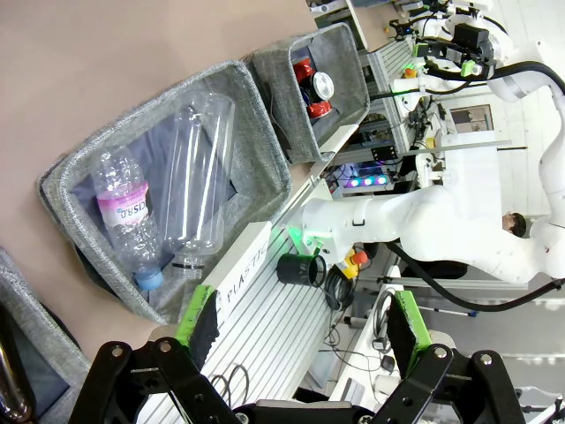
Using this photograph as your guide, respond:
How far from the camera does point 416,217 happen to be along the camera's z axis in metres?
0.697

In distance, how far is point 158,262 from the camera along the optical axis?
1.302 ft

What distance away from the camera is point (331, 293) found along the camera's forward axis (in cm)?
98.1

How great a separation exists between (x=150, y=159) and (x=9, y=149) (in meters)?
0.187

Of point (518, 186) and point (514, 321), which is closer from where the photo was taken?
point (514, 321)

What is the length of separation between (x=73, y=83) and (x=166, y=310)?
0.308m

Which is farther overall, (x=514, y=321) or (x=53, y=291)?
(x=514, y=321)

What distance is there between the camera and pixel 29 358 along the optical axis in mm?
244

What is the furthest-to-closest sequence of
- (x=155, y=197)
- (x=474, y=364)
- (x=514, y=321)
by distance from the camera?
(x=514, y=321) > (x=155, y=197) > (x=474, y=364)

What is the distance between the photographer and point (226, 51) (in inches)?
19.58

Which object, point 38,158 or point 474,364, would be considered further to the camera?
point 38,158

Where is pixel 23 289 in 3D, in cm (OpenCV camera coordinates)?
(-19.8, 5.6, 18.3)

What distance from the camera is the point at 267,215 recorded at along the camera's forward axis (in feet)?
1.538

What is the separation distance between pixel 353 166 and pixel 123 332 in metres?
2.248

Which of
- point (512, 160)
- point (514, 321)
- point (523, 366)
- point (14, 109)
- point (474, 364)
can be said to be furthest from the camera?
point (512, 160)

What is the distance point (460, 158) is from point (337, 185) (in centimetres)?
105.2

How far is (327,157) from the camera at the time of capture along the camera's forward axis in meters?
0.582

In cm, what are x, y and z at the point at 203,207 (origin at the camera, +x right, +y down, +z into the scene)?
(-11.4, -1.4, 45.5)

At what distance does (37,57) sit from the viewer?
0.261 m

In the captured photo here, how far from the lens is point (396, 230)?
750 millimetres

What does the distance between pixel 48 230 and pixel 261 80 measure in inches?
15.78

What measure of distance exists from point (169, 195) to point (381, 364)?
38.99 inches

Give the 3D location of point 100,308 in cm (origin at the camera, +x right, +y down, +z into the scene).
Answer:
(-21.9, 11.1, 33.2)
